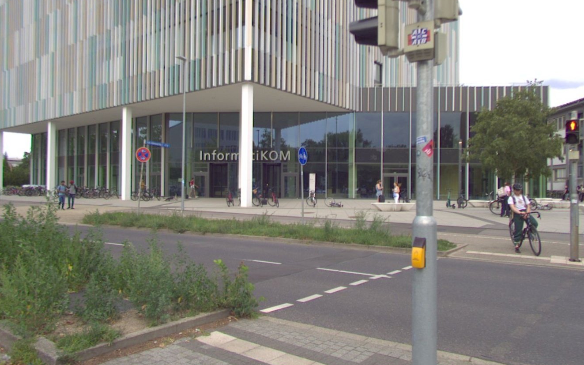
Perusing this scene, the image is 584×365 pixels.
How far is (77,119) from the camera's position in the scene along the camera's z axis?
4421 cm

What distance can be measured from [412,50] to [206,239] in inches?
443

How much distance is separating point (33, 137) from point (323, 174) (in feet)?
139

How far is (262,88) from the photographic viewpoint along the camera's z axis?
101ft

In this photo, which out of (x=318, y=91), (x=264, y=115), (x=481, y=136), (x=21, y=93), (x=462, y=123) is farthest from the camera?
(x=21, y=93)

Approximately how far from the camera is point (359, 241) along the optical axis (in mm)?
11989

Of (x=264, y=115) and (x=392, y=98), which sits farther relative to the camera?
(x=264, y=115)

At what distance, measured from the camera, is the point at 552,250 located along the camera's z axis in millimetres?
10725

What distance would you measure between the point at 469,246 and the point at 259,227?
6.71 m

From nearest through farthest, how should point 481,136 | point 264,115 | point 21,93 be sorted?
point 481,136 < point 264,115 < point 21,93

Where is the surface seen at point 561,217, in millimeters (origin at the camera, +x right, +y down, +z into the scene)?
(10824, 1377, 18037)

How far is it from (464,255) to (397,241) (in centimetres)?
168

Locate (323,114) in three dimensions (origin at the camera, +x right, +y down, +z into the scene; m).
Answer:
(3.01, -6.31, 42.34)

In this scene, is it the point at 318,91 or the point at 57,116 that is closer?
the point at 318,91

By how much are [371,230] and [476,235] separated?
319 cm

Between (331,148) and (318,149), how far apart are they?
1.23 metres

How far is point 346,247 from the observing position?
11969 millimetres

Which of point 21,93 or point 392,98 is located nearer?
point 392,98

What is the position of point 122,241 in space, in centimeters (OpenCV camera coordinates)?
(-502, 170, 1291)

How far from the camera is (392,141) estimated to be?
131ft

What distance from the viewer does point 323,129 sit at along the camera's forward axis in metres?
40.5

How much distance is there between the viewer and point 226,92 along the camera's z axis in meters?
32.1

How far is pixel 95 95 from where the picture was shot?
39581 millimetres
